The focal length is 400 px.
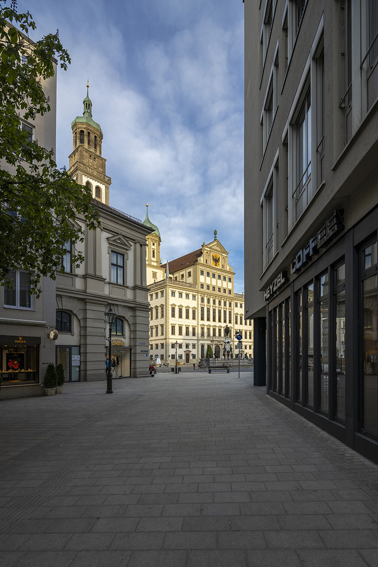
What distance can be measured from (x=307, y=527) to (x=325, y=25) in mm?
8825

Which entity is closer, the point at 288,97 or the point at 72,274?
the point at 288,97

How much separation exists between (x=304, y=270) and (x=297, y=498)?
675 centimetres

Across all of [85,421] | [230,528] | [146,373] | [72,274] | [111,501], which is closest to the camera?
[230,528]

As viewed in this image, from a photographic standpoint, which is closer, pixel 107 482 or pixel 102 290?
pixel 107 482

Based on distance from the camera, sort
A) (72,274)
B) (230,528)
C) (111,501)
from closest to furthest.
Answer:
(230,528), (111,501), (72,274)

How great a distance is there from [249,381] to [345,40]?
20.8 meters

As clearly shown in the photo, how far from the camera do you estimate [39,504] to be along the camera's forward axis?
479 centimetres

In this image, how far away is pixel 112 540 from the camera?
3.79 meters

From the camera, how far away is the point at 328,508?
438 centimetres

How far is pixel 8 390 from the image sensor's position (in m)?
16.7

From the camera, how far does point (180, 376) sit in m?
33.3

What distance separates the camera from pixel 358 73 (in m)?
6.49

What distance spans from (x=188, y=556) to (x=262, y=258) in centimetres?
1517

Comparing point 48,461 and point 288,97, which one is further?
point 288,97

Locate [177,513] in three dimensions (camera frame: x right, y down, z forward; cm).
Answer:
(-13, 253, 437)

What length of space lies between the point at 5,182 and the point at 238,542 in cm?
789

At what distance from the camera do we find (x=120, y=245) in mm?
30311

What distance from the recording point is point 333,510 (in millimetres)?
4310

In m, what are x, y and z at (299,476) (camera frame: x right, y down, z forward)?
(1.53, 2.67, 5.51)

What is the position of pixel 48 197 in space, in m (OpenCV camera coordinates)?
(-3.07, -1.88, 8.81)

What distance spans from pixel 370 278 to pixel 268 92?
1232cm

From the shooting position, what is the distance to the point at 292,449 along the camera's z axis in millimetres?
6992
